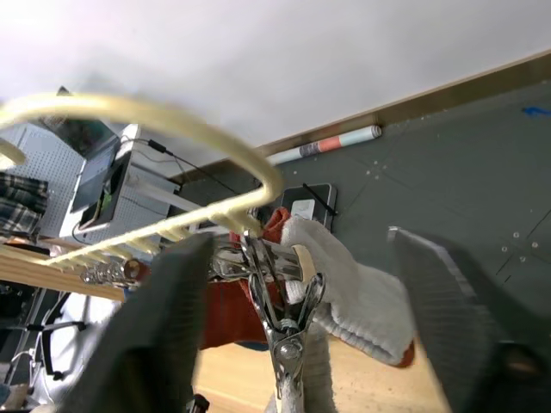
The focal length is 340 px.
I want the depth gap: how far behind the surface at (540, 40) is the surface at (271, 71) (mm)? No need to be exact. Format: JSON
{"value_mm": 245}

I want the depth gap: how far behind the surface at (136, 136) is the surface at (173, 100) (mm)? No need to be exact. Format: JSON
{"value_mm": 178}

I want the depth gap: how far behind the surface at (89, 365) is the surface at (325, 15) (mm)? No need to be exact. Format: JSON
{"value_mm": 793}

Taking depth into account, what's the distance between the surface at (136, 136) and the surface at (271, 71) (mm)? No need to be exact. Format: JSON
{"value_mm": 498}

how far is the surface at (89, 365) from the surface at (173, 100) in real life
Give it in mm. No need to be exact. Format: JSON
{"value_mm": 1362}

